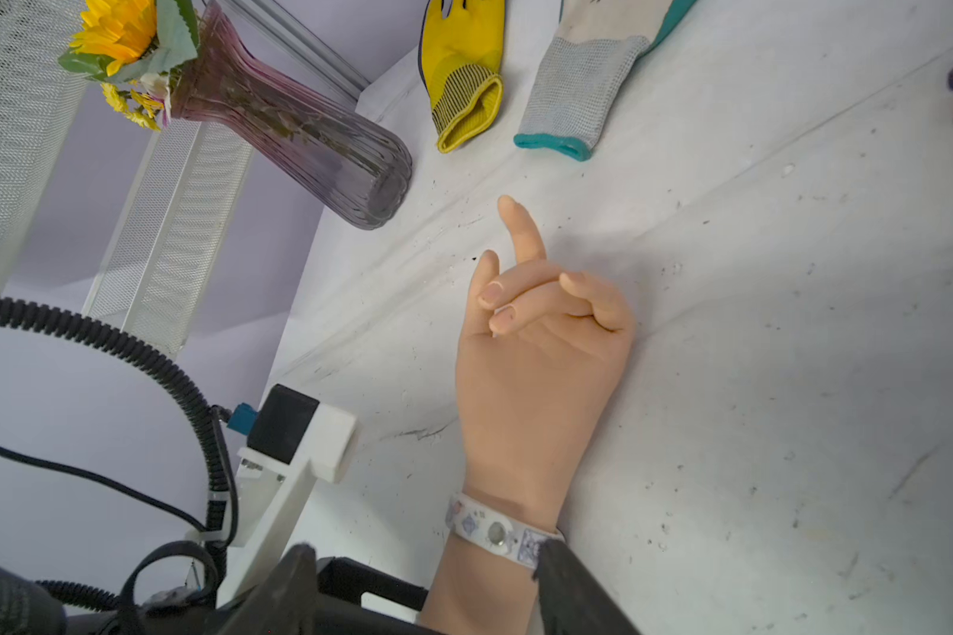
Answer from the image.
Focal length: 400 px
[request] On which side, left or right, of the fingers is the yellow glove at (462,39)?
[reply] right
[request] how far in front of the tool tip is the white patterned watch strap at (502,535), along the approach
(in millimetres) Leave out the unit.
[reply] 60
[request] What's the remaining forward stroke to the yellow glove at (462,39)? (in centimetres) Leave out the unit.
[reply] 40
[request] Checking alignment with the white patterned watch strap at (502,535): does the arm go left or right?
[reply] right
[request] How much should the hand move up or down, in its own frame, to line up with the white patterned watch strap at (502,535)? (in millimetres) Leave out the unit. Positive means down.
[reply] 66
